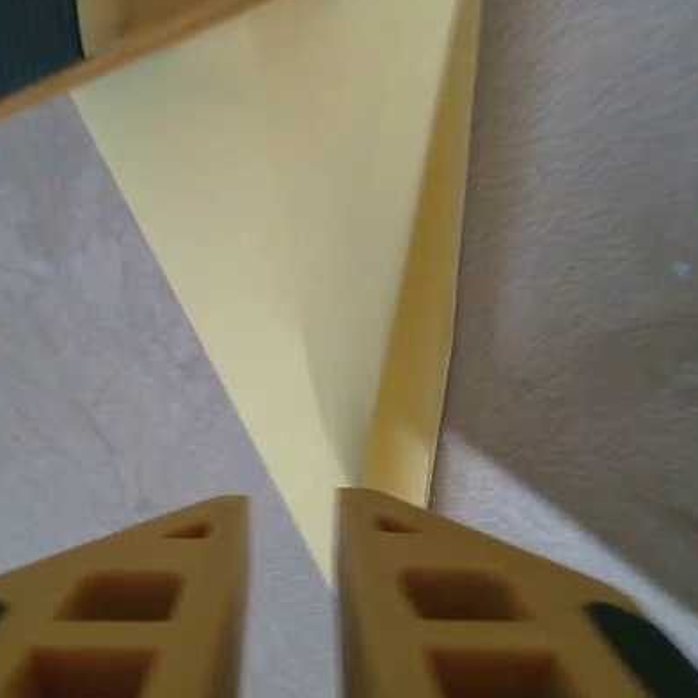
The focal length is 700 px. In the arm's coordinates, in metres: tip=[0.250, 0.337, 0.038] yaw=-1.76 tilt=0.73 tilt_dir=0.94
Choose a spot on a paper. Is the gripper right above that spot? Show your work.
Paper: pixel (269, 142)
Going straight down, the gripper lands at: (399, 456)
Error right in the image ~ -0.027 m
Error up in the image ~ 0.050 m
Image right, in the arm's axes = (cos(yaw), sin(yaw)) = (cos(-1.76), sin(-1.76)) = (-0.188, -0.982)
Image up, in the arm's axes = (-sin(yaw), cos(yaw)) = (0.982, -0.188)
Move = error right * image right + error up * image up = -0.027 * (-0.188, -0.982) + 0.050 * (0.982, -0.188) = (0.054, 0.017) m
Goal = tip + move = (0.250, 0.337) + (0.054, 0.017) = (0.304, 0.354) m
Length of the move = sqrt(0.054**2 + 0.017**2) = 0.057 m
Lined up (within 0.02 m)? 0.057 >= 0.02, so no
